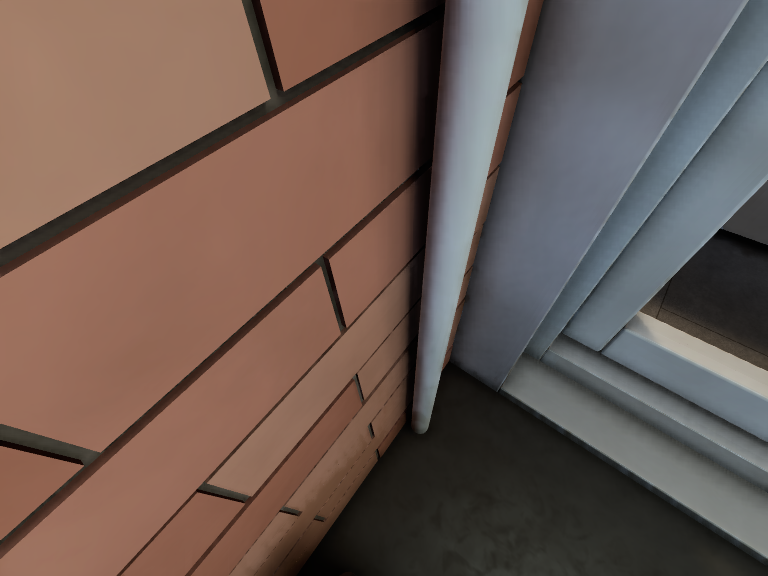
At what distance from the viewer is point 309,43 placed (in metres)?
0.12

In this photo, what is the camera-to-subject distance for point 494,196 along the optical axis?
398 mm

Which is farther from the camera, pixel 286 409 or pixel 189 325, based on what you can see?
pixel 286 409

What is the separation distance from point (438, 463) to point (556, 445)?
0.741 feet

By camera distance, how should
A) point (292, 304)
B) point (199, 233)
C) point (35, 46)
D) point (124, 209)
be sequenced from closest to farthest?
point (35, 46) → point (124, 209) → point (199, 233) → point (292, 304)

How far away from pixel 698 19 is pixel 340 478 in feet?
1.84

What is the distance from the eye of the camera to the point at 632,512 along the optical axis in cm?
59.4

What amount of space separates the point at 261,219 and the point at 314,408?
0.19 meters

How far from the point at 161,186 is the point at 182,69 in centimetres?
3.2

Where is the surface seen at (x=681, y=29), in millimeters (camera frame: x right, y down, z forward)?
(189, -164, 222)

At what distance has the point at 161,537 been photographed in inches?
7.69

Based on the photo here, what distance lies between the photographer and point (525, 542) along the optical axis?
0.58 m

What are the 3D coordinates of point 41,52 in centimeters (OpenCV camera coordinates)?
(-7.0, -4.8, 7.2)

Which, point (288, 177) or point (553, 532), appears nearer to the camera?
point (288, 177)

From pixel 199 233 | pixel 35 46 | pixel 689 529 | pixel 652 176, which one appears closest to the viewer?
pixel 35 46

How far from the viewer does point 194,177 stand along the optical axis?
11.1 cm

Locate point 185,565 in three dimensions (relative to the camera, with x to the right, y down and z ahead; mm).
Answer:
(-133, 186, 235)

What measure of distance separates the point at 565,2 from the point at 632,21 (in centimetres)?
4.7

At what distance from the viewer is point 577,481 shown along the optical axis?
62.4 centimetres

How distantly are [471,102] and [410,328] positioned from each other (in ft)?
0.88

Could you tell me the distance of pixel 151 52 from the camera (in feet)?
0.28

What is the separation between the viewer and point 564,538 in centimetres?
57.7

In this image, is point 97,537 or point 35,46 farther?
point 97,537
